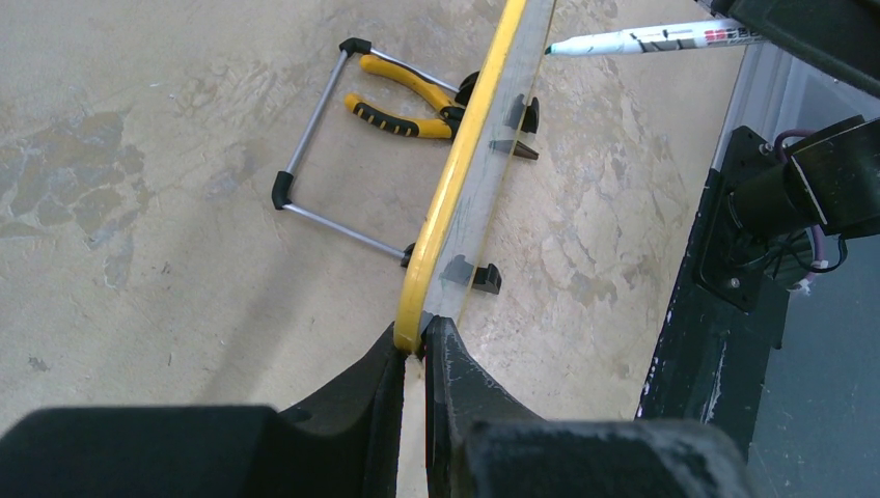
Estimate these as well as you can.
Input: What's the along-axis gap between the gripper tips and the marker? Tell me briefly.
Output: It's 10.2 centimeters.
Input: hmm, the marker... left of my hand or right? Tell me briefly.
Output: Right, that's it.
